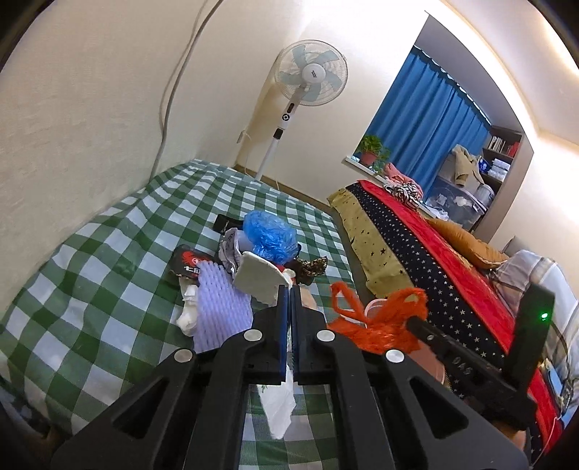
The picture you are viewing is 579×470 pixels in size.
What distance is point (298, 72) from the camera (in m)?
1.013

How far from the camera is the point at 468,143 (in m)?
2.013

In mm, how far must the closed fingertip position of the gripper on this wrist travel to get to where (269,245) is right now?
173

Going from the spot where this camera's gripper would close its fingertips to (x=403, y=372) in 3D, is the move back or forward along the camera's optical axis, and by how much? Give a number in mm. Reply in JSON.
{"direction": "back", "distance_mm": 75}

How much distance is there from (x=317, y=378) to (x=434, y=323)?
52.6cm

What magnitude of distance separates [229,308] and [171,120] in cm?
37.4

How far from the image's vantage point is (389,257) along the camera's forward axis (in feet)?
2.275

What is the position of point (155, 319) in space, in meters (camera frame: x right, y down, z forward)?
(-0.141, 0.087, 0.192)

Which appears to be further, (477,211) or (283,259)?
(477,211)

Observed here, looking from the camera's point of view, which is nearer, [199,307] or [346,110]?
[199,307]

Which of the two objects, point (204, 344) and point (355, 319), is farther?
point (355, 319)

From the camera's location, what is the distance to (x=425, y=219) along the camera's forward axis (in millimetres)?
1128

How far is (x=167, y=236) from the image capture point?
299mm

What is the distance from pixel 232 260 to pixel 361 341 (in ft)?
0.591

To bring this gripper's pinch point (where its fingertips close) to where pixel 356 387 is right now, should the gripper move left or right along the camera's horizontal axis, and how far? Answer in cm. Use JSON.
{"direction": "right", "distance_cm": 2.0}

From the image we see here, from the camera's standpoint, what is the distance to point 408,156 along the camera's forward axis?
2.151 m

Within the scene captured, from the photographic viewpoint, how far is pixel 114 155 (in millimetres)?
234

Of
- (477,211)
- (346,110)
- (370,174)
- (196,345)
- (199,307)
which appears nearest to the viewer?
(196,345)

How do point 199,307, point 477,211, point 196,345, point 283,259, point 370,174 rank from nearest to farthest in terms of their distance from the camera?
point 196,345 → point 199,307 → point 283,259 → point 370,174 → point 477,211

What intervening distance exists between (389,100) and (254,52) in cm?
192.9

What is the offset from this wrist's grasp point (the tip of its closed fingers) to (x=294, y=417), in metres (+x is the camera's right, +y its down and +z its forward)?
(0.005, 0.146, 0.039)

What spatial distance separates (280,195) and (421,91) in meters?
2.404

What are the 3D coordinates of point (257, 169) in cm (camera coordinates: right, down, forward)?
(-24.4, -50.8, 162.3)

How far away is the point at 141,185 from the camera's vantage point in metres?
0.369

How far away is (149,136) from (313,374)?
1.375 feet

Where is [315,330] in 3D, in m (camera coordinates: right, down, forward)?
(0.011, 0.038, 0.085)

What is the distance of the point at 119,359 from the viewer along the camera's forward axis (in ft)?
0.427
